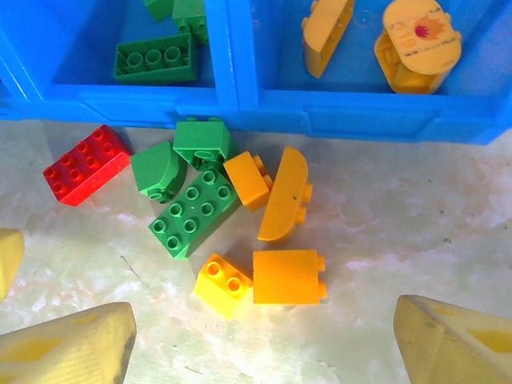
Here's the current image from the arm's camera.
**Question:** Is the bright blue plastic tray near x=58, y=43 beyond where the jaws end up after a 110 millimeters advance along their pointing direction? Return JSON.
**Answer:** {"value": true}

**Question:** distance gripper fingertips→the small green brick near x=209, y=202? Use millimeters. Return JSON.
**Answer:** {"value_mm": 131}

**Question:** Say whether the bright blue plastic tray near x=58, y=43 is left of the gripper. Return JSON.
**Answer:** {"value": true}

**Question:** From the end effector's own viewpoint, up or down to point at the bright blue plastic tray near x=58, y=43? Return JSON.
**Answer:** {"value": "up"}

